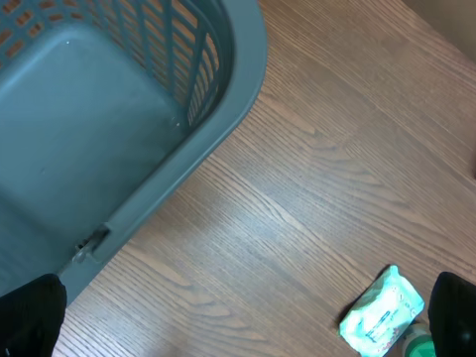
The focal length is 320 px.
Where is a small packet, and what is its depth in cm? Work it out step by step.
Pixel: (381, 315)
Endpoints: (362, 296), (403, 332)
Apparent size = sqrt((403 - 362)^2 + (332 - 296)^2) = 55 px
Physical size ≈ 7.3 cm
Depth = focal length * physical size / apparent size = 320 * 7.3 / 55 = 42.5 cm
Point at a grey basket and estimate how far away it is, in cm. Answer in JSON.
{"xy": [86, 93], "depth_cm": 43.5}
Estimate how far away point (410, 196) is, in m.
0.490
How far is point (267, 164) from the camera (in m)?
0.467
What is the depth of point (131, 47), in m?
0.391
